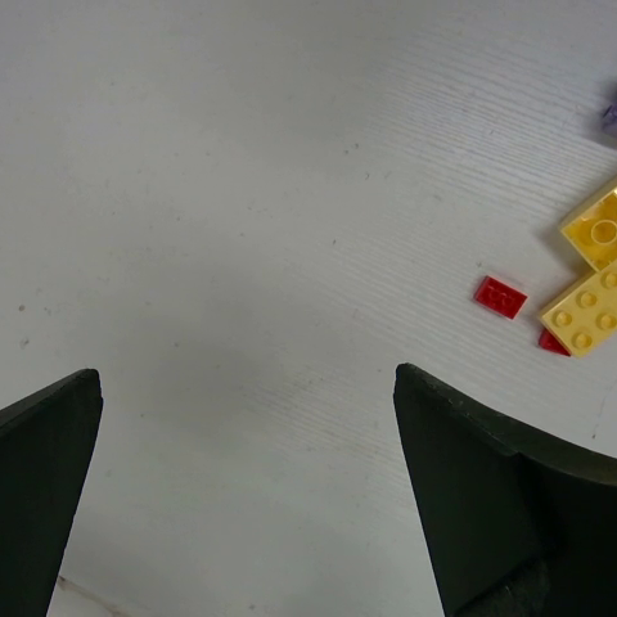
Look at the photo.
Which way, right or left, would I slide the gripper in a photo edit to move it away from the tiny red tile at x=500, y=297?
Left

Which image half, right or left, should the arm drop a lid in so it is on the other side from the tiny red tile at x=500, y=297?
Left

